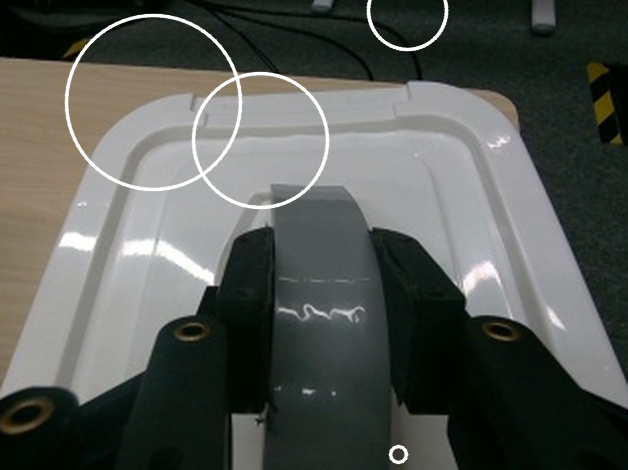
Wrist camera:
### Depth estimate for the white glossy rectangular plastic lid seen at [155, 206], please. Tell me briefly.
The depth is 20.0 centimeters.

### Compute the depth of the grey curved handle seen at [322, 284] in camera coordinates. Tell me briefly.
Looks like 9.0 centimeters.

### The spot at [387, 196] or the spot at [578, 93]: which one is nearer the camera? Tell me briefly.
The spot at [387, 196], I think.

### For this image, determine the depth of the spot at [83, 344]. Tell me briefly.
It's 16.4 centimeters away.

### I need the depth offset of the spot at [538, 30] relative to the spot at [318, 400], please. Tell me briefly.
137.8 centimeters, approximately.

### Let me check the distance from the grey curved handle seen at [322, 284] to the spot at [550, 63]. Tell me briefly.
roughly 159.4 centimeters

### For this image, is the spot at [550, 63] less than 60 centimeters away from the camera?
no

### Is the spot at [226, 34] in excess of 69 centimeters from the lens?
yes

